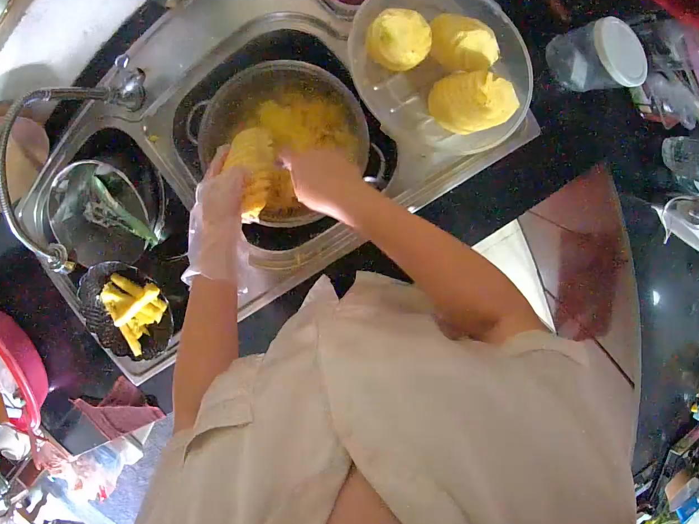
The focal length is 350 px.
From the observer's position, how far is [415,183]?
18.34 inches

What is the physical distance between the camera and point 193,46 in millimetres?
407

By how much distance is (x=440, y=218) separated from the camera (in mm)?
473

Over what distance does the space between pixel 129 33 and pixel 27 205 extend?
0.410 meters

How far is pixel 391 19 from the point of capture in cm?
29.7

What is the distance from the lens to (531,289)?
128.7 cm

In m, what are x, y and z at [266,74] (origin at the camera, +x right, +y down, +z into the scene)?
(-0.118, -0.298, 0.472)

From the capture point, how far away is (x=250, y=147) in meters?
0.464

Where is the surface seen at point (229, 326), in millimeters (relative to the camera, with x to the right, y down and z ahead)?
(-141, 76, 386)

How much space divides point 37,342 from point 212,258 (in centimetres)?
64.8

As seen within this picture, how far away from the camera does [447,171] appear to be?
45.5 centimetres

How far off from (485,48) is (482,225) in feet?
0.815

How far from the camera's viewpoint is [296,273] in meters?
0.506

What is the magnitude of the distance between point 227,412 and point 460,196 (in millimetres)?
397

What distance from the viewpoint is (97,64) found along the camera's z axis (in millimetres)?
386

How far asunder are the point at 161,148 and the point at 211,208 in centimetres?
18.1

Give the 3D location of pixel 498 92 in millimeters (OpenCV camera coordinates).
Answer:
(155, -169, 292)
